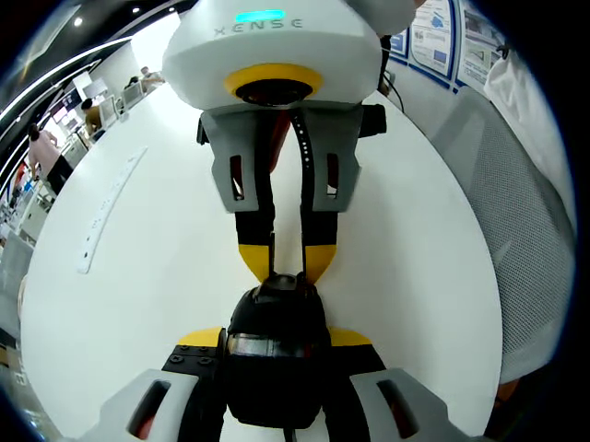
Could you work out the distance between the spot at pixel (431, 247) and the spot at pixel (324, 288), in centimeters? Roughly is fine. Taking depth into account, the spot at pixel (431, 247) and the spot at pixel (324, 288) are 12 cm apart.
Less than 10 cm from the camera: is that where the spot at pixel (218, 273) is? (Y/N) N
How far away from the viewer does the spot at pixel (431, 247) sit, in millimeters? The range from the camera to the spot at pixel (431, 247) is 161 mm.
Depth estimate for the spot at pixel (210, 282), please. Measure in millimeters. From the lens, the spot at pixel (210, 282) is about 168 mm away.
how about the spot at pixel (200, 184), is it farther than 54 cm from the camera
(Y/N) N
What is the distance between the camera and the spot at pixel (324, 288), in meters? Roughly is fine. The spot at pixel (324, 288) sits 0.16 m from the camera.
